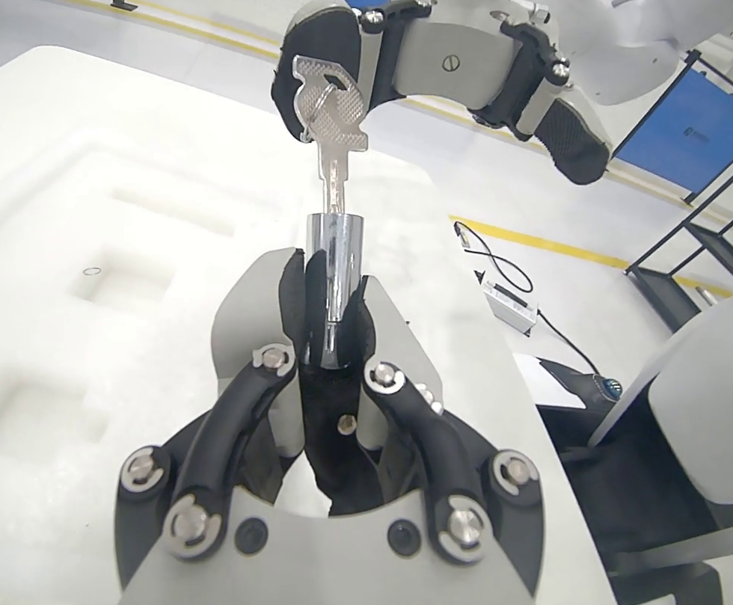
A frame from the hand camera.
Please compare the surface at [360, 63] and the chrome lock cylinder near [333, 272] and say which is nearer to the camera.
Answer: The chrome lock cylinder near [333, 272].
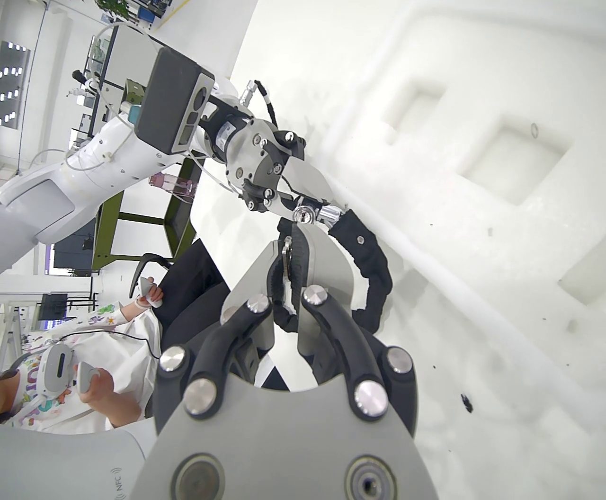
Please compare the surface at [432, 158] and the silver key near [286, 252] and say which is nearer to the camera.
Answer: The silver key near [286, 252].
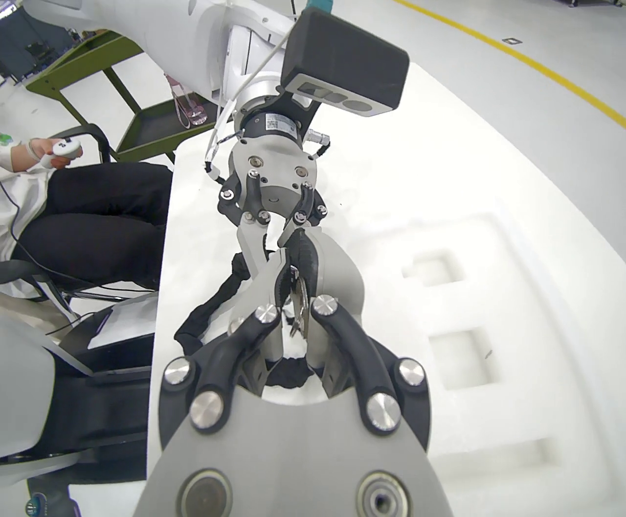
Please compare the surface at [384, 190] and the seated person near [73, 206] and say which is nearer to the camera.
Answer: The surface at [384, 190].
